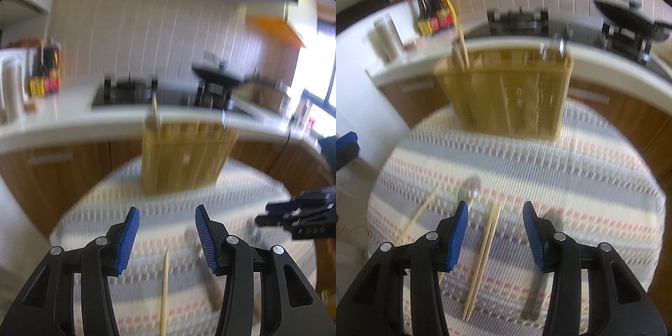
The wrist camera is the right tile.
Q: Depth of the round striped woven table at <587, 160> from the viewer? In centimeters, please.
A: Approx. 24.6 cm.
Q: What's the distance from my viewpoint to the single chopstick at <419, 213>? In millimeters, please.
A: Approx. 243 mm.
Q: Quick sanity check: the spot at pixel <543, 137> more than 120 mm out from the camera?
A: Yep.
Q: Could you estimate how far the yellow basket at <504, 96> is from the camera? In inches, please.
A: Approx. 7.8 in.
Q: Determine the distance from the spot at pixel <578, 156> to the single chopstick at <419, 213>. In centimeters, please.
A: Approx. 29.5 cm.
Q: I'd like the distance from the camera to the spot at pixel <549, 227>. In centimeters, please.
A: Approx. 8.9 cm.
